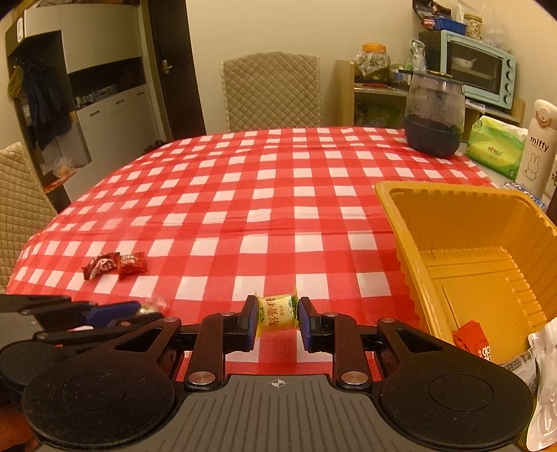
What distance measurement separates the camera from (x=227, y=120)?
1071 millimetres

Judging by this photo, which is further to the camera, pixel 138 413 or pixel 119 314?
pixel 119 314

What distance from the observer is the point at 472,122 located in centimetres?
81.6

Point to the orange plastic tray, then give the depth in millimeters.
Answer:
(407, 240), 162 millimeters

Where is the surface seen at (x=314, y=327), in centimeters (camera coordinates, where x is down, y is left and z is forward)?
(3.4, -1.4, 9.6)

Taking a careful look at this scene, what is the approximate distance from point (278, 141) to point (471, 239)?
40.7 cm

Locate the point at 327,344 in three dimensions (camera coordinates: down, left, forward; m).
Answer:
(0.040, -0.019, 0.092)

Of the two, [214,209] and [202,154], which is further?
[202,154]

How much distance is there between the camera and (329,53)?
40.19 inches

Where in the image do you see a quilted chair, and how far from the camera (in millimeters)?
(272,90), 998 millimeters

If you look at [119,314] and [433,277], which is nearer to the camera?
[119,314]

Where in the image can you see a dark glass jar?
(435,115)

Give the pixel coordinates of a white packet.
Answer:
(543,382)

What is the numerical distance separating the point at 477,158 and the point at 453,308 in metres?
0.426

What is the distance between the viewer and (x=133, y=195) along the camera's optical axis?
15.54 inches

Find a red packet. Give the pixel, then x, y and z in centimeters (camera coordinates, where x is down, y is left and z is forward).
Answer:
[472, 339], at (7.1, -14.0, 13.8)

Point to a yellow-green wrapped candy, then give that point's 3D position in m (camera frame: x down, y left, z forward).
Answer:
(277, 312), at (0.038, 0.000, 0.134)

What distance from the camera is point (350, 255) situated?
0.806 feet

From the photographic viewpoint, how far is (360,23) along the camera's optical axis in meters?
0.896

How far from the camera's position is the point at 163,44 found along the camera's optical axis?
7.182 feet

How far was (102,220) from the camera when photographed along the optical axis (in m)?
0.340

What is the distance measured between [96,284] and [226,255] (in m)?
0.157

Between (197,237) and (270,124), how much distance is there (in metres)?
0.950
